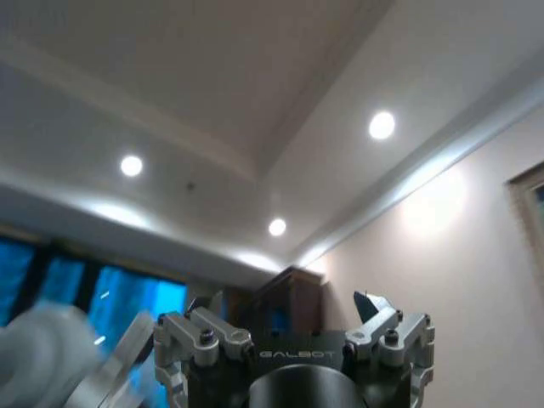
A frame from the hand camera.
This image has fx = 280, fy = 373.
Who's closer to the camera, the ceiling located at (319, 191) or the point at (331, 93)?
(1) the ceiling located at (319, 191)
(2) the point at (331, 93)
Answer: 2
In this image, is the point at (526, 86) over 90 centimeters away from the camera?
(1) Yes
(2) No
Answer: 1
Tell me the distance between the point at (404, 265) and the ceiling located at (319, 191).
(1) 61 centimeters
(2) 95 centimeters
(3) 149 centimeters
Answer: 2
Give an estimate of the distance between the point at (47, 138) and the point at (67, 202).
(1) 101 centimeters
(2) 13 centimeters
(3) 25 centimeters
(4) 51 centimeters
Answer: 4
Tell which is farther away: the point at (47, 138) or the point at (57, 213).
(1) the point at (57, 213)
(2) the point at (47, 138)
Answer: 1
